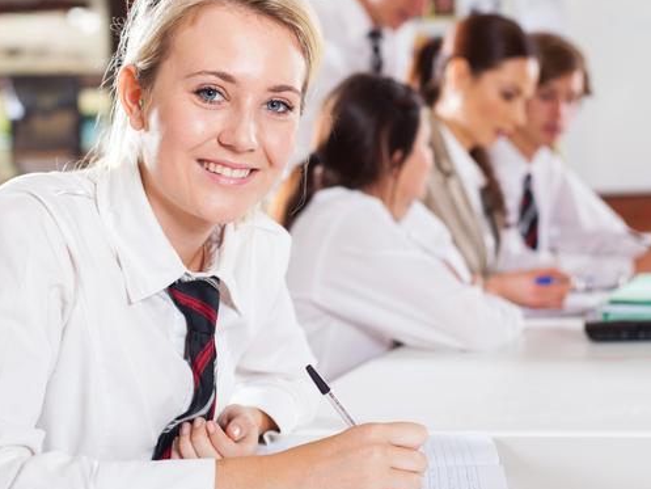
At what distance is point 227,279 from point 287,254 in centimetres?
18

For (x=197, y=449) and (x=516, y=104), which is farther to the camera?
(x=516, y=104)

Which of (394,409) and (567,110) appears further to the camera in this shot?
(567,110)

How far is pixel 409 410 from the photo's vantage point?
1.57 metres

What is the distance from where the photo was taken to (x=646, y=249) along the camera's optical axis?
3.39 m

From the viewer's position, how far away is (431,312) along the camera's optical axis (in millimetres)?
2135

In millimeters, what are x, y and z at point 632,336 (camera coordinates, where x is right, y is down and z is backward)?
(549, 164, -2096)

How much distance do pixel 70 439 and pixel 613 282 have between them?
214cm

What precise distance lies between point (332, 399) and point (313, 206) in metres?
1.03

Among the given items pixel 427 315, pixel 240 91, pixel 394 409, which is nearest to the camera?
pixel 240 91

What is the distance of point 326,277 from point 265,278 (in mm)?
677

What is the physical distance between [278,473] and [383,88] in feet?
4.70

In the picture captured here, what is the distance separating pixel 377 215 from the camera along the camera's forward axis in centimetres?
218

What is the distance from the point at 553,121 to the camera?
3819mm

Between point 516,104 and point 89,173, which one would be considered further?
point 516,104

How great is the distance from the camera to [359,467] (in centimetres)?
106

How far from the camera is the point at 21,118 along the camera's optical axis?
5414mm

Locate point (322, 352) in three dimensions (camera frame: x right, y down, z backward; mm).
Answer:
(-5, 203, -2195)

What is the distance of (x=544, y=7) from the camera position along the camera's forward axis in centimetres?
502

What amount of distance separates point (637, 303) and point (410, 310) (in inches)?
16.4

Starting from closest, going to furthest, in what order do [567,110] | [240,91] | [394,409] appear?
1. [240,91]
2. [394,409]
3. [567,110]

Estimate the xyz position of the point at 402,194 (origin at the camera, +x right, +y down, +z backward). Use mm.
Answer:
(160, -103, -2401)

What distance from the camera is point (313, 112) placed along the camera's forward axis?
122 inches
